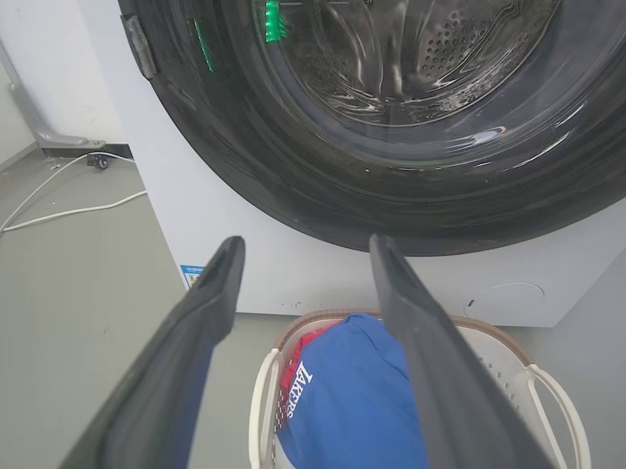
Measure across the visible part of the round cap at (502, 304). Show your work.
True span ≈ 11.7 cm
Edge pixels: (467, 304), (543, 304)
Apparent span = 543 - 467 = 76 px
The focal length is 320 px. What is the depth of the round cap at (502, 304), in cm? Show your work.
Depth = focal length * true span / apparent span = 320 * 11.7 / 76 = 49.3 cm
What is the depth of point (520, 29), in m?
0.29
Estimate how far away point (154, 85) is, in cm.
27.0
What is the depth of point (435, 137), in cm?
34.8
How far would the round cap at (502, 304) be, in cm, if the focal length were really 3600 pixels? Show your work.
Depth = focal length * true span / apparent span = 3600 * 11.7 / 76 = 554.2 cm
